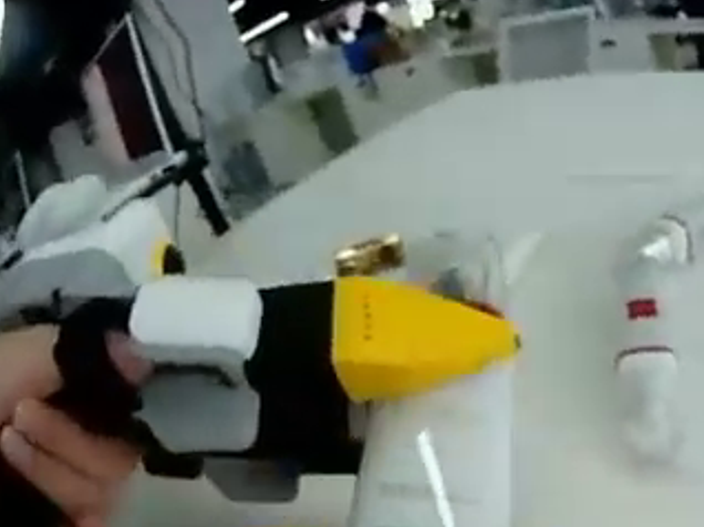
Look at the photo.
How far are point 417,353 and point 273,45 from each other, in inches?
Somewhere around 228.9 inches.
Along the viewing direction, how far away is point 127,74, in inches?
25.4 inches, roughly.
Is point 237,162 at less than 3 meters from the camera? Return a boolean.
false
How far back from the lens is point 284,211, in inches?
The depth is 26.6 inches.
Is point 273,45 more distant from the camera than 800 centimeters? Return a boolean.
false
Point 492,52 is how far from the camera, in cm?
Close to 241.3 centimeters.
